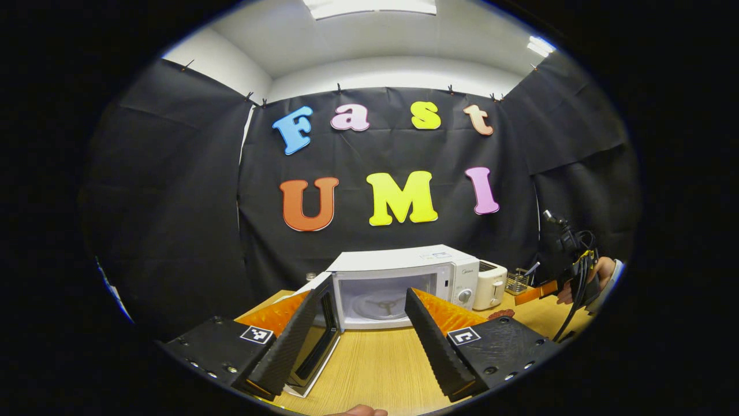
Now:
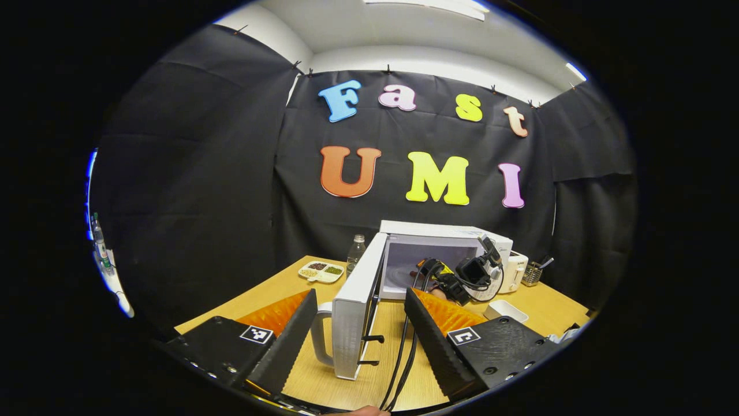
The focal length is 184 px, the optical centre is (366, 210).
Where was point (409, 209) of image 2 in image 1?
[374, 235]
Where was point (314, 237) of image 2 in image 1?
[287, 271]
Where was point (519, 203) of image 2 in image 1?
[494, 207]
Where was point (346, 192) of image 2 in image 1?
[309, 226]
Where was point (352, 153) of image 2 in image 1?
[310, 186]
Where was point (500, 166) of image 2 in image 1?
[467, 172]
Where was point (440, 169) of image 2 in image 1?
[401, 187]
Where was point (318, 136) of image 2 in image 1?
[276, 171]
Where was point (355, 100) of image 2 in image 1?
[308, 128]
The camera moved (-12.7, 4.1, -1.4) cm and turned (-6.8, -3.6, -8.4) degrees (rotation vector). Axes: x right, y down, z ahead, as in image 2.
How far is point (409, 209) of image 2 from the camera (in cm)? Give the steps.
In image 1: (374, 235)
Lens distortion: small
Corrected for the turn = (374, 235) rotated by (6.8, 3.6, 8.4) degrees = (383, 215)
Disparity in x = 383 - 409 = -26 px
Pixels from centre = 383 - 366 = 17 px
Depth = (focal length × move right - pixels from centre × move ahead) / disparity = (184 × (-12.7) - 17 × (-1.4)) / (-26) = (-2336.8 - (-23.8)) / (-26) = -2313 / (-26) = 89.0 cm
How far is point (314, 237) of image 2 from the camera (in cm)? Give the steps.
In image 1: (287, 271)
Lens distortion: too large to triangulate
Depth by eye ≈ 89.8 cm
